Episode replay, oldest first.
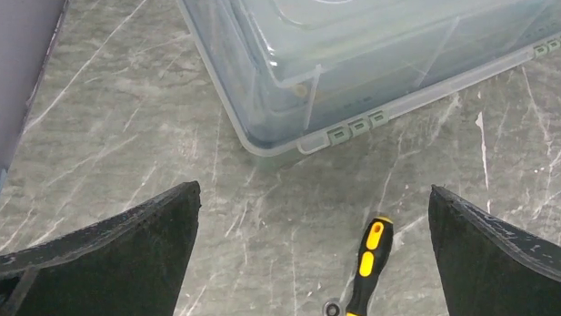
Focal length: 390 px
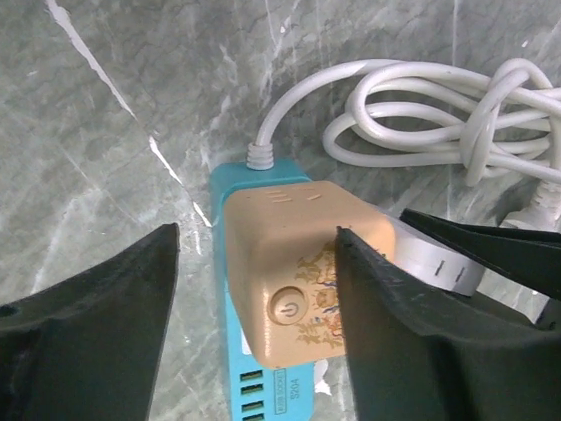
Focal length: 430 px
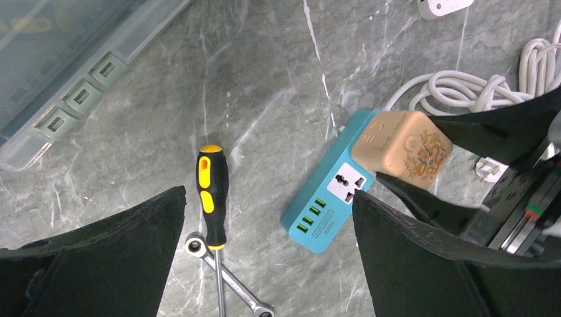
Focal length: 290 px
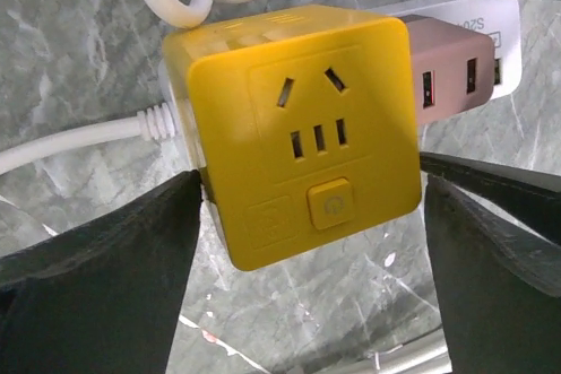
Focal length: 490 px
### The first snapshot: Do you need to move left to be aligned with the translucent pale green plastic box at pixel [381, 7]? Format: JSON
{"estimate": false}

